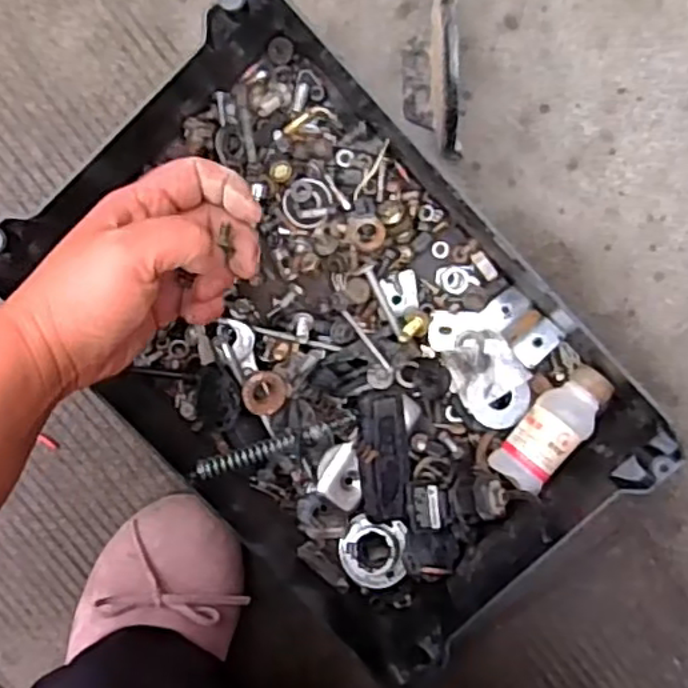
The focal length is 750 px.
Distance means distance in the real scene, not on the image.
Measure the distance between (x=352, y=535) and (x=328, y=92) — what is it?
264 mm

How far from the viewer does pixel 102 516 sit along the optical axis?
0.486 meters

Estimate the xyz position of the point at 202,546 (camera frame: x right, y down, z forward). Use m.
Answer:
(-0.086, 0.123, 0.454)

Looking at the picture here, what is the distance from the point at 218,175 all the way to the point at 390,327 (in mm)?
142

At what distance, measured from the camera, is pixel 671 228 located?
0.462 m

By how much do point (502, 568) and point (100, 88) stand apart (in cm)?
36.6

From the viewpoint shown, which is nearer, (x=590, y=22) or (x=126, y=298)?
(x=126, y=298)

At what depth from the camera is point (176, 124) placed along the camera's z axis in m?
0.424

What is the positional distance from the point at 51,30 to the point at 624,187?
0.362 meters

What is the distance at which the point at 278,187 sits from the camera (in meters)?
0.444

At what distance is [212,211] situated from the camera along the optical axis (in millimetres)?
384

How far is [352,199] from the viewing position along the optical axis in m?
0.445

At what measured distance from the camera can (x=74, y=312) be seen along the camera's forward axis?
1.044ft

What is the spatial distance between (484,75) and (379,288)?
5.71 inches

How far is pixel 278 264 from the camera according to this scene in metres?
0.455

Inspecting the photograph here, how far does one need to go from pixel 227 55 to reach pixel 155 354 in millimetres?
182

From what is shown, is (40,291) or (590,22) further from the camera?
(590,22)

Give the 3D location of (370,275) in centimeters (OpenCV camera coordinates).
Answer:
(1.5, -4.1, 44.3)

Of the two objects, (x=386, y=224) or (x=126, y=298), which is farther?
(x=386, y=224)

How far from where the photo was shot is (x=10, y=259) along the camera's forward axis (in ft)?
1.303

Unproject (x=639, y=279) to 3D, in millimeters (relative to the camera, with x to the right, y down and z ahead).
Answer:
(184, -40, 468)
